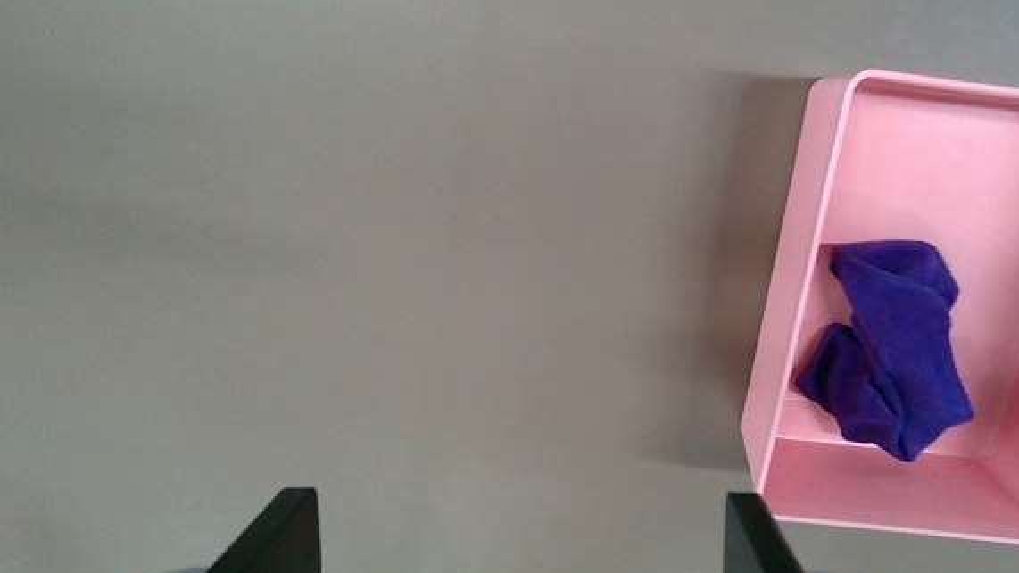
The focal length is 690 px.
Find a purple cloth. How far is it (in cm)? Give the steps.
Position in the image: (882, 373)
Edges: (865, 243), (892, 456)
Span in pixels = √((892 − 865)² + (456 − 243)²) = 215 px
Physical span ≈ 16.6 cm
Depth = focal length × physical span / span in pixels = 690 × 16.6 / 215 = 53.3 cm
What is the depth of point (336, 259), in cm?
55.0
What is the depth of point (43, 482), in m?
0.616
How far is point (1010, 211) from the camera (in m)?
0.531
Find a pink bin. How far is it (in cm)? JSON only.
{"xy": [1018, 181], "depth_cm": 52.4}
